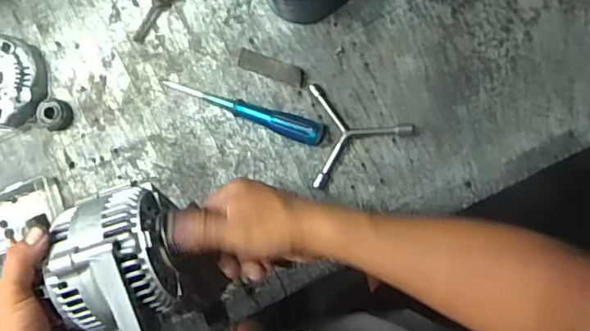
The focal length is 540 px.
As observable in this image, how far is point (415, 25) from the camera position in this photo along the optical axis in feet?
2.064

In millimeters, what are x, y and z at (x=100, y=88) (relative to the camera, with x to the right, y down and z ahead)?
(-240, -94, 663)

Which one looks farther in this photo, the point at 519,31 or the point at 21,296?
the point at 519,31

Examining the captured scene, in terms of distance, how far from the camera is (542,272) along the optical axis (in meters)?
0.395

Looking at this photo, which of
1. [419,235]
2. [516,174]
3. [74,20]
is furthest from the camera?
[74,20]

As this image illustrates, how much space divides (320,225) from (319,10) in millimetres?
270

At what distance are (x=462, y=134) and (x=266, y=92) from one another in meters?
0.232

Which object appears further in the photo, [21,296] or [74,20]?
[74,20]

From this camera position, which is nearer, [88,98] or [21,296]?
[21,296]

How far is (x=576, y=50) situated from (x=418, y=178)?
0.230 metres

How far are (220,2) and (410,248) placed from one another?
15.27 inches

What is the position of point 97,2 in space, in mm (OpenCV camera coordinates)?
(-246, -203, 671)

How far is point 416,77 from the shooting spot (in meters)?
0.627

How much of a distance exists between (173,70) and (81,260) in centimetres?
28.0

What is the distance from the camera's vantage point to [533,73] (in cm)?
61.4

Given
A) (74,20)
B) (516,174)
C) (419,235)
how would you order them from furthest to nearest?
(74,20) > (516,174) > (419,235)

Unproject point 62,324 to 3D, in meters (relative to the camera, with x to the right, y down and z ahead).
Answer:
(-0.209, 0.142, 0.484)

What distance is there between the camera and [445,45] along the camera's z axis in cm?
62.5

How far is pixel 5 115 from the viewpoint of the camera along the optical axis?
0.635 metres

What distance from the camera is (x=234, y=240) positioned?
1.548 feet

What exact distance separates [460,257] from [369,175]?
0.209 metres

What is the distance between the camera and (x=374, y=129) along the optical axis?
0.617 meters

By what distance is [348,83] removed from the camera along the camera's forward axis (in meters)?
0.629
